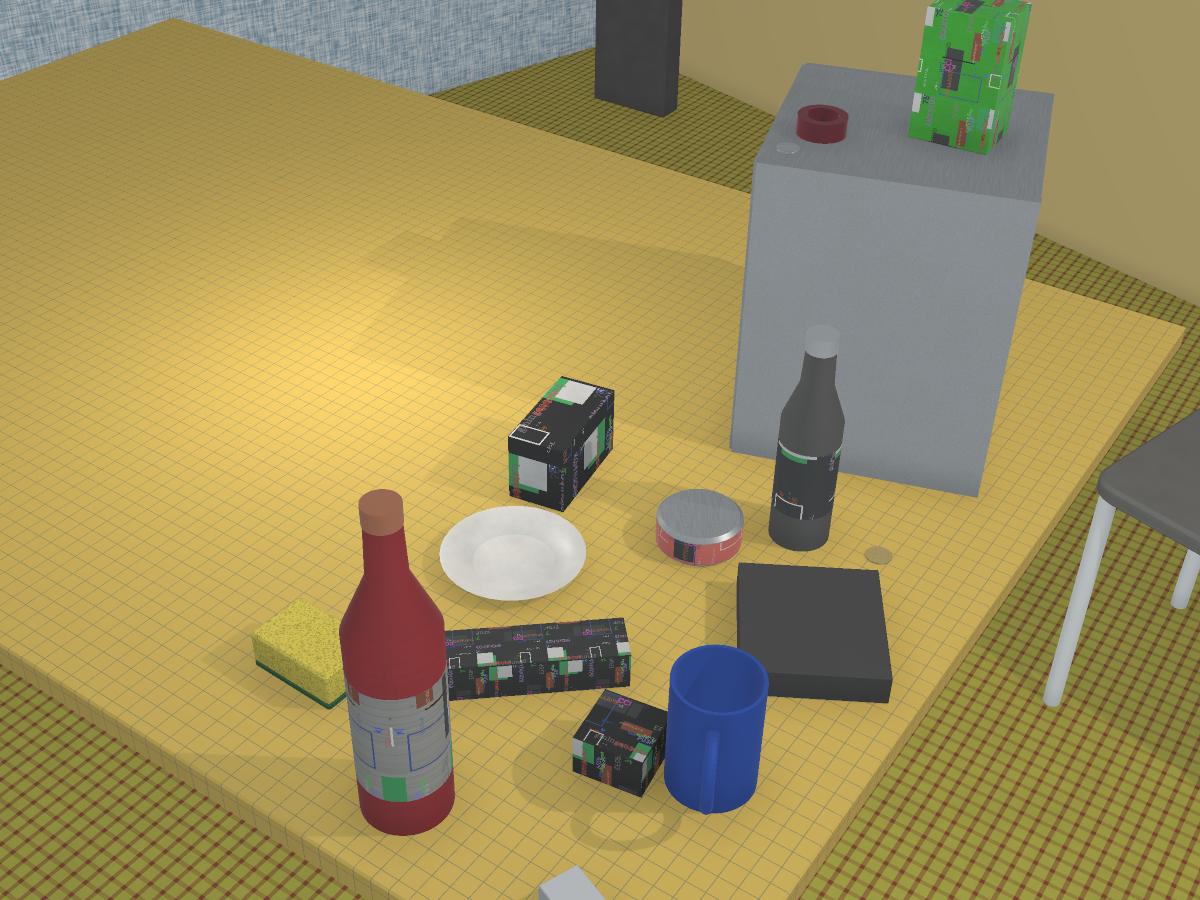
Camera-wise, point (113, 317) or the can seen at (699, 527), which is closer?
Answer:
The can seen at (699, 527)
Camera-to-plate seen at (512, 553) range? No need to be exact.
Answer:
Roughly 5 ft
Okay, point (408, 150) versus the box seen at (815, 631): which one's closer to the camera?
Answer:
The box seen at (815, 631)
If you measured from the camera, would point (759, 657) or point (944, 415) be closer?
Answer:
Point (759, 657)
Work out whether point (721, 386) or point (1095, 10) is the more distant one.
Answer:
Point (1095, 10)
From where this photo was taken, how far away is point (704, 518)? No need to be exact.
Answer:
Roughly 5 ft
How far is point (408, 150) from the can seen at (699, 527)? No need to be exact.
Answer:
Roughly 3 ft
